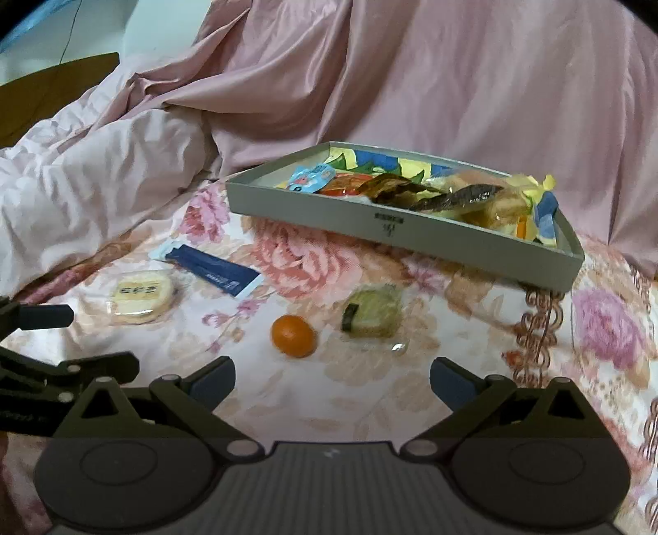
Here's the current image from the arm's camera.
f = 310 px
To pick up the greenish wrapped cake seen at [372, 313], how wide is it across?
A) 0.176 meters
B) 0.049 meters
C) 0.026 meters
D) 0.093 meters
B) 0.049 meters
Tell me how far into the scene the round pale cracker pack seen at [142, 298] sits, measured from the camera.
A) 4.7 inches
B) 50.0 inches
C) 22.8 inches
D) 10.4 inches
D) 10.4 inches
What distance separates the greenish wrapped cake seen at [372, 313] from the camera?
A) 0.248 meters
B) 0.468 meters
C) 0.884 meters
A) 0.248 meters
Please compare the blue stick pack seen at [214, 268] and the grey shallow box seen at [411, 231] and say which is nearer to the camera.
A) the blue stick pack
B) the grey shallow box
B) the grey shallow box
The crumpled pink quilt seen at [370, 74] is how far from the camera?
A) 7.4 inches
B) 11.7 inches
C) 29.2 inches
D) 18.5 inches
D) 18.5 inches
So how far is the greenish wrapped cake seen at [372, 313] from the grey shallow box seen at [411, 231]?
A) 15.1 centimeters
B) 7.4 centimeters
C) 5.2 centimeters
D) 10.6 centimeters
B) 7.4 centimeters
